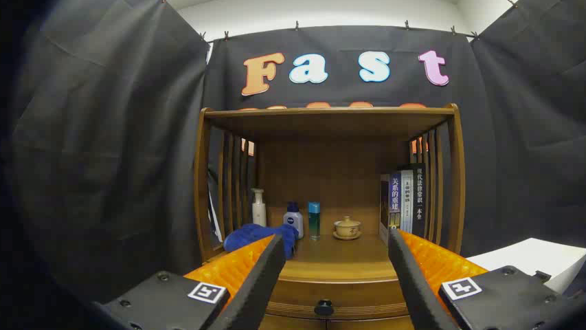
1. Next: the wooden cabinet seen at (331, 300) or the countertop seen at (338, 256), which is closer to the camera?
the wooden cabinet
2. Work out how far the white pump bottle seen at (259, 207) is from the camera's viewpoint.
approx. 28.0 inches
3. Depth comparison between the blue cloth seen at (252, 235) and the slim teal bottle seen at (314, 220): which is farther?
the slim teal bottle
